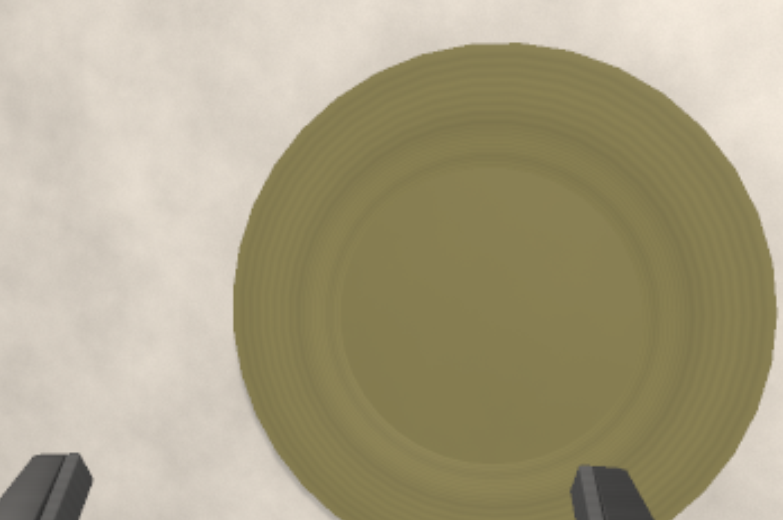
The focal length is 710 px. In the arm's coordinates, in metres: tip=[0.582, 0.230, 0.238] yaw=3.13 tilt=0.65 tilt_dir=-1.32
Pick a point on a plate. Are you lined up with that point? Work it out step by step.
Plate: pixel (501, 303)
Going straight down, the gripper lands at: (473, 287)
Error right in the picture ≈ 0.013 m
Error up in the picture ≈ -0.007 m
Picture right, in the arm's axes = (cos(yaw), sin(yaw)) = (cos(3.13), sin(3.13)) = (-1.000, 0.012)
Picture up, in the arm's axes = (-sin(yaw), cos(yaw)) = (-0.012, -1.000)
Move = error right × picture right + error up × picture up = 0.013 × (-1.000, 0.012) + (-0.007) × (-0.012, -1.000) = (-0.013, 0.007) m
Goal = tip + move = (0.582, 0.230) + (-0.013, 0.007) = (0.569, 0.237) m
Length of the move = √((-0.013)² + 0.007²) = 0.015 m
Lined up (within 0.02 m)? 0.015 < 0.02, so yes
